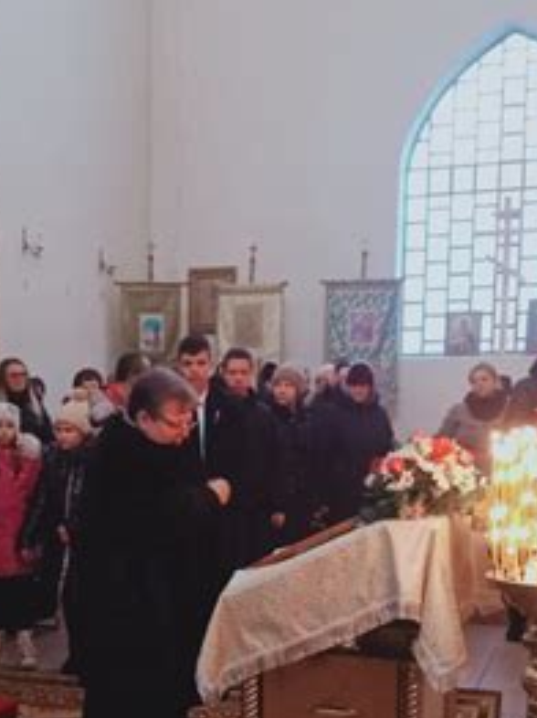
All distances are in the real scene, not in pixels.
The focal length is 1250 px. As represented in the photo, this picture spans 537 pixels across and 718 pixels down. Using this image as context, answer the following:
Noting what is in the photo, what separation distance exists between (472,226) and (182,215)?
3039 mm

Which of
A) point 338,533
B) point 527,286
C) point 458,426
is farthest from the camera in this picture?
point 527,286

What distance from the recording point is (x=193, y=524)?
400cm

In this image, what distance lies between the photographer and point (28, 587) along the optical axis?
651 cm

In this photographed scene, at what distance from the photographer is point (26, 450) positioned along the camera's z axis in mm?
6582

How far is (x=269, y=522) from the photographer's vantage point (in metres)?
6.52

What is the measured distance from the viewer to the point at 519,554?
300cm

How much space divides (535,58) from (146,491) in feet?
34.0

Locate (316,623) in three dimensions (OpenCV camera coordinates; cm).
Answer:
(14, 75, 355)

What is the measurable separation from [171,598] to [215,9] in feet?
35.6

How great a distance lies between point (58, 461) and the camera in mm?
6725

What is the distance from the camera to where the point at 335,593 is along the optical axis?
11.7 feet

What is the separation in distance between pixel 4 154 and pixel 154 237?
12.5ft

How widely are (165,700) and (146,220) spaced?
10301 mm

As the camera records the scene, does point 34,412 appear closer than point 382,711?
No

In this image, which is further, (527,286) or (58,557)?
(527,286)

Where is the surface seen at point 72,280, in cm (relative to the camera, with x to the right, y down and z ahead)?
(-181, -72, 1170)

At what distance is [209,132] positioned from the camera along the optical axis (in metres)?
13.9

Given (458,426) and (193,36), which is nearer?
(458,426)

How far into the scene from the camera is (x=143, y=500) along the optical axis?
13.1ft

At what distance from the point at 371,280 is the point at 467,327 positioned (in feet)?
3.66

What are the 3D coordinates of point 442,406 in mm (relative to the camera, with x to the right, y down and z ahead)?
(1785, 520, 13357)

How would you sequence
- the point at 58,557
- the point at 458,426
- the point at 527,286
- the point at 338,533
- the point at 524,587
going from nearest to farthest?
the point at 524,587, the point at 338,533, the point at 58,557, the point at 458,426, the point at 527,286
